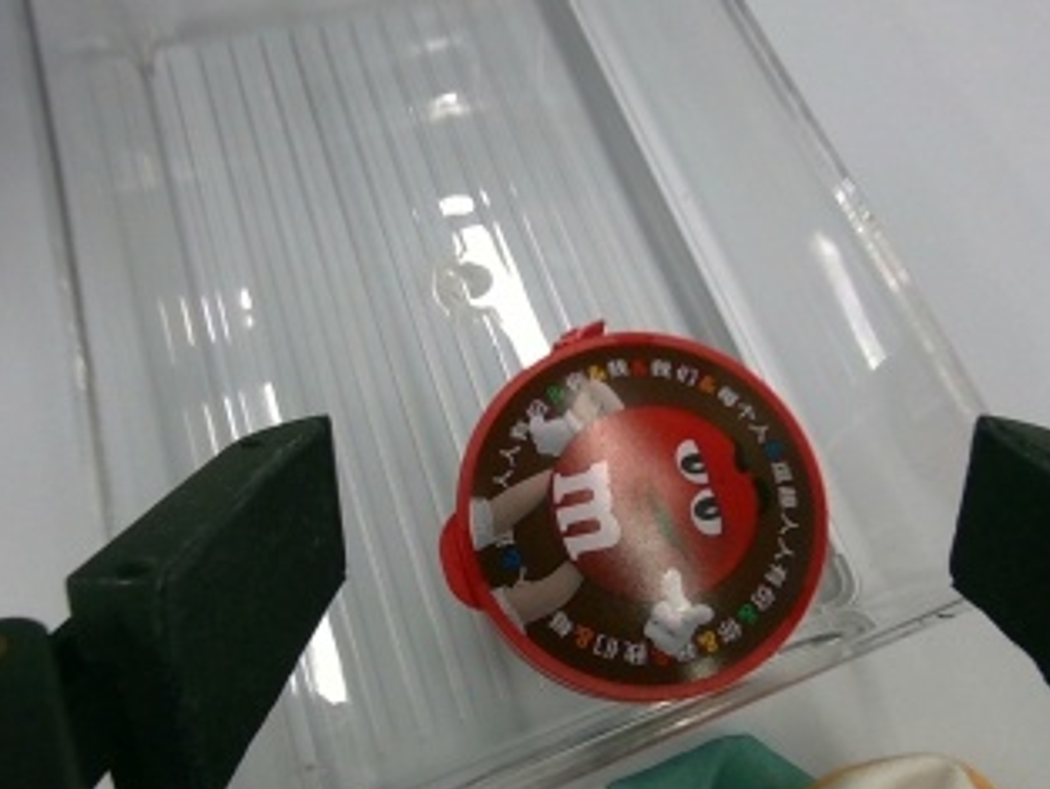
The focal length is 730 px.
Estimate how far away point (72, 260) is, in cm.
21.6
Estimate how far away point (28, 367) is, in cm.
20.3
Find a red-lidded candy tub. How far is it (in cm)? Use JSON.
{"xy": [642, 528], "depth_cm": 12.0}
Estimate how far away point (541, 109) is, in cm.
25.2
